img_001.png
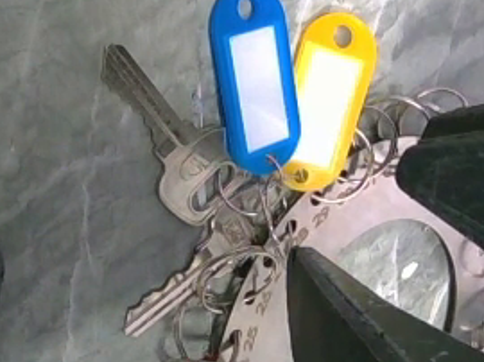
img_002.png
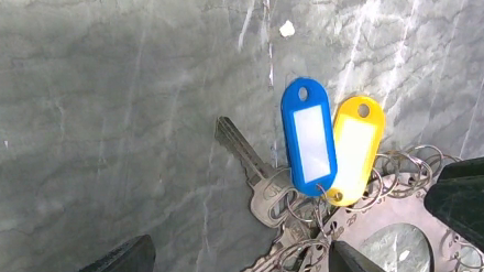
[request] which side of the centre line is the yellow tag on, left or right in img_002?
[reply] Right.
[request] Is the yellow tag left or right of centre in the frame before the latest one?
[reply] Right.
